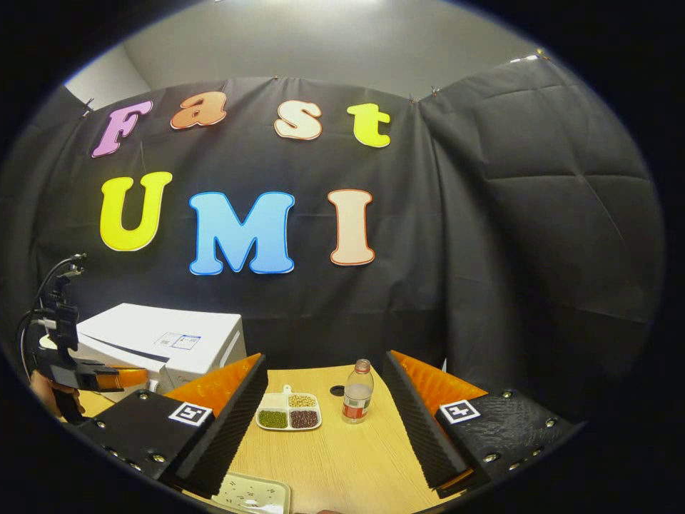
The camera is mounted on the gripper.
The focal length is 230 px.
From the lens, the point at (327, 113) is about 69.1 centimetres away.
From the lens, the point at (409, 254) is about 74.1 centimetres away.
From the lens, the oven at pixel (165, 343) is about 29.5 centimetres away.
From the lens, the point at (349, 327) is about 73.0 centimetres away.
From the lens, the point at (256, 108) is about 61.0 centimetres away.
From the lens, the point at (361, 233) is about 73.2 centimetres away.
